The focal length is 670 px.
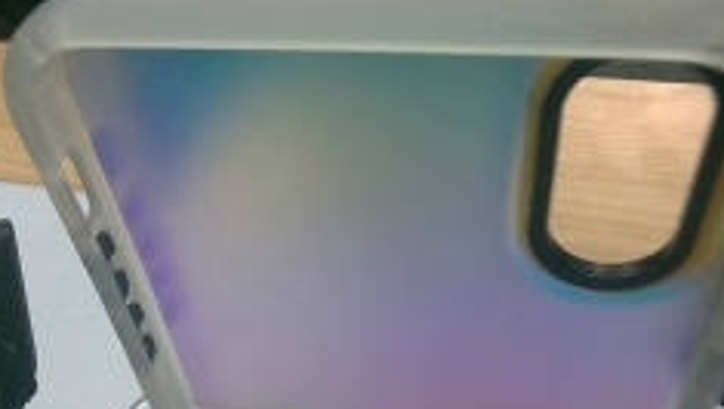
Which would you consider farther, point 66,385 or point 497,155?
point 66,385

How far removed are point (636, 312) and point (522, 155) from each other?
0.027 m

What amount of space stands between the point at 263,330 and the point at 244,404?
19 mm

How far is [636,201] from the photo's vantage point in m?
0.236

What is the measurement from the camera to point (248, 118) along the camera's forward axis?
0.227 ft

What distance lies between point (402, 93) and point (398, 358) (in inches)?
1.56

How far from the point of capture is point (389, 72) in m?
0.064

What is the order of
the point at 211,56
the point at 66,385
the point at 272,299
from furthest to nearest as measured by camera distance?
the point at 66,385 → the point at 272,299 → the point at 211,56

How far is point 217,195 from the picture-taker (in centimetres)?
7.6

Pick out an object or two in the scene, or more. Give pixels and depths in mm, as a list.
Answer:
- frosted phone case [402, 333]: 86 mm

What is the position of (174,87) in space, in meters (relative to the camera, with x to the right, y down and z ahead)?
(-0.019, -0.012, 0.068)

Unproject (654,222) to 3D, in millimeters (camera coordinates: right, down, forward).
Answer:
(96, 6, 228)

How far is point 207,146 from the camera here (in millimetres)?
72

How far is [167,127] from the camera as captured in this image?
0.234 ft

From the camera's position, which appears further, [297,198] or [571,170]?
[571,170]

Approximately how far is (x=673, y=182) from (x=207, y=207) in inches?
8.00

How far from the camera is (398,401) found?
3.76 inches

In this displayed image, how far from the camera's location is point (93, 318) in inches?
8.36
